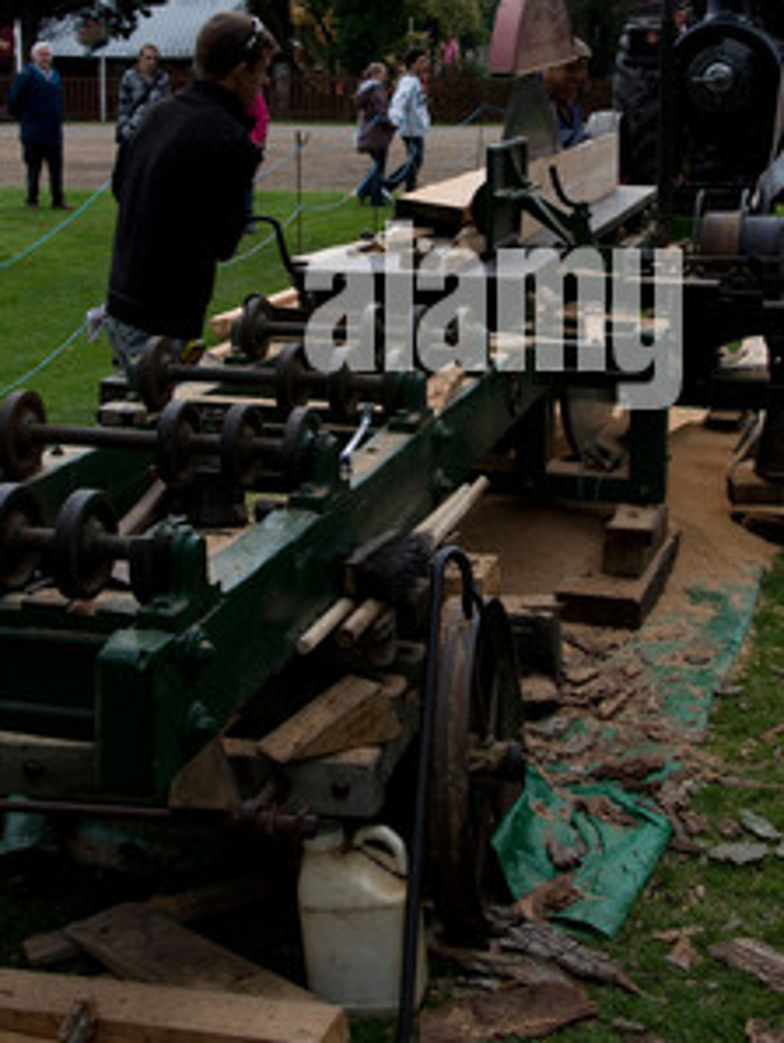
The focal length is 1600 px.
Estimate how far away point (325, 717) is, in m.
3.416
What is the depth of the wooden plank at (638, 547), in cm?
589.1
